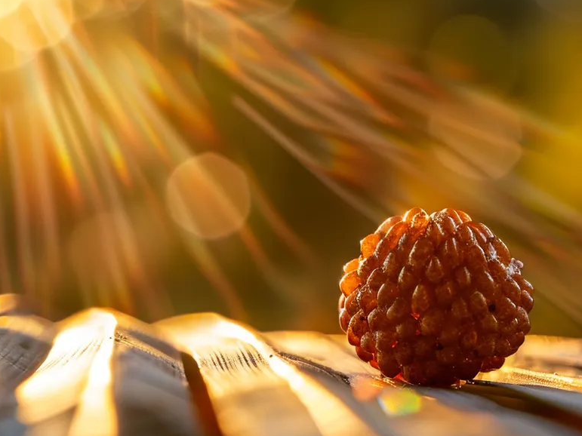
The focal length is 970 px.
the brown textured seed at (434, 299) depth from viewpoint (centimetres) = 10.6
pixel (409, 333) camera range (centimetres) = 10.5
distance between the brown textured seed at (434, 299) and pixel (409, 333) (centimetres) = 0.5
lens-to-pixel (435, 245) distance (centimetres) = 10.6
